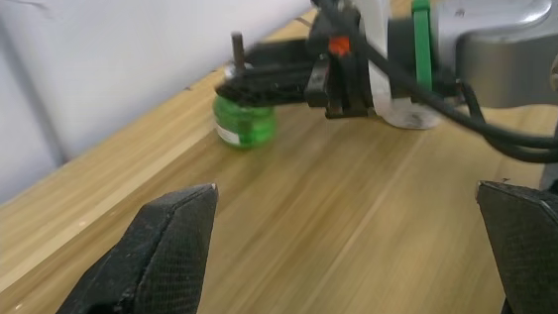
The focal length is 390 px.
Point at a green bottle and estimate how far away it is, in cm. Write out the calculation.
Pixel: (245, 128)
Edges: (215, 119), (274, 131)
Apparent size = √((274 - 215)² + (131 - 119)²) = 60 px
True size ≈ 4.4 cm
Depth = focal length · true size / apparent size = 390 · 4.4 / 60 = 28.6 cm
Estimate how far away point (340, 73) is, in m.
0.230
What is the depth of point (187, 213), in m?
0.084
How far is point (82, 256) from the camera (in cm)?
22.4
